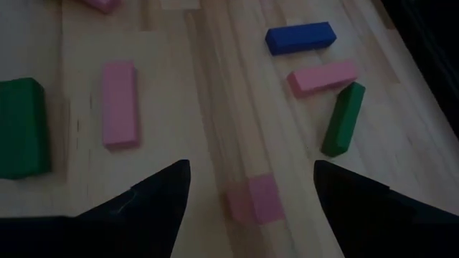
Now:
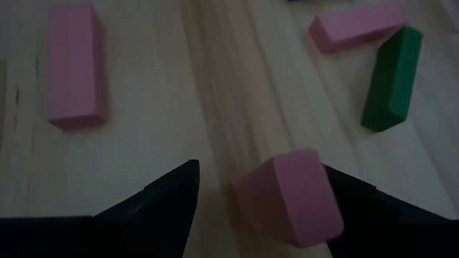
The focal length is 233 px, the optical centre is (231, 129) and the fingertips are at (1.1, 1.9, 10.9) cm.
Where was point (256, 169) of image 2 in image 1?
[243, 182]
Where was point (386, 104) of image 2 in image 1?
[335, 139]
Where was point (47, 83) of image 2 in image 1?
[98, 115]
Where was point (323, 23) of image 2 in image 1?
[296, 77]
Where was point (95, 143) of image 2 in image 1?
[132, 160]
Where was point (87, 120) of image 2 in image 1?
[127, 144]
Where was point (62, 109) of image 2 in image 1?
[111, 136]
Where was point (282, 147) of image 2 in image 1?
[263, 167]
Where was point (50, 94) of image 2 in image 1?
[104, 125]
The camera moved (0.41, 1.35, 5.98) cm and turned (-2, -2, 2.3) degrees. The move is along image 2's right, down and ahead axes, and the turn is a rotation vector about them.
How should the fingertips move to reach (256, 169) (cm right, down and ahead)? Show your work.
Same point in image 1: (243, 182)
Lens distortion: small
With the camera's turn undone = (243, 182) rotated by (2, 2, -2.3) degrees = (253, 173)
Parallax in y = 173 - 169 = 4 px, too small to triangulate
Estimated depth ≈ 8.6 cm
Right of the camera = (x - centre x) × depth / focal length = (256 - 231) × 8.6 / 233 = 0.9 cm
Down from the camera = (y - centre y) × depth / focal length = (169 - 129) × 8.6 / 233 = 1.5 cm
From the fingertips = (right, down, depth) - fingertips = (0.9, 1.5, 8.6) - (1.1, 1.9, 10.9) = (-0.2, -0.4, -2.3) cm
Would closing now pinch that exact spot? maybe
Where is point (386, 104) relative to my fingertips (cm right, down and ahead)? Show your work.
Same point in image 1: (335, 139)
Lens distortion: small
With the camera's turn undone = (335, 139) rotated by (2, 2, -2.3) degrees = (345, 127)
Parallax in x = 345 - 386 = -41 px
Pixels from centre = 345 - 231 = 114 px
Depth = (focal length × move right - pixels from centre × move ahead) / parallax = (233 × 0.41 - 114 × 5.98) / (-41) = (95.53 - 681.72) / (-41) = -586.19 / (-41) = 14.3 cm
Right of the camera = (x - centre x) × depth / focal length = (386 - 231) × 14.3 / 233 = 9.5 cm
Down from the camera = (y - centre y) × depth / focal length = (104 - 129) × 14.3 / 233 = -1.5 cm
From the fingertips = (right, down, depth) - fingertips = (9.5, -1.5, 14.3) - (1.1, 1.9, 10.9) = (8.4, -3.4, 3.4) cm
Would closing now pinch that exact spot? no
